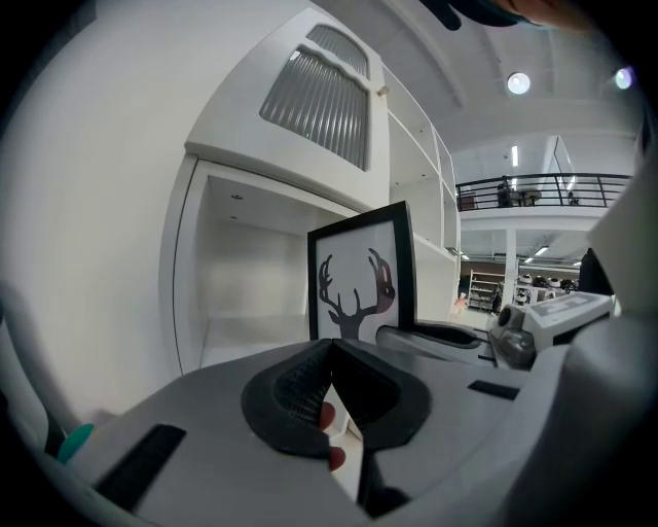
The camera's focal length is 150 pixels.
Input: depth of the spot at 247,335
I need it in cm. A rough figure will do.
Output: Looks like 27 centimeters.
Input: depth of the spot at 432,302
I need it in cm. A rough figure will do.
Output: Looks like 77 centimeters.
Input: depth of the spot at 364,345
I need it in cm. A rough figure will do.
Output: Looks like 10 centimeters.
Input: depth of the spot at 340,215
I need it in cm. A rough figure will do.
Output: Looks like 23 centimeters.
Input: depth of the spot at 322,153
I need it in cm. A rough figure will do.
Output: Looks like 18 centimeters.
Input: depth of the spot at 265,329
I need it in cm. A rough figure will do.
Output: Looks like 31 centimeters.
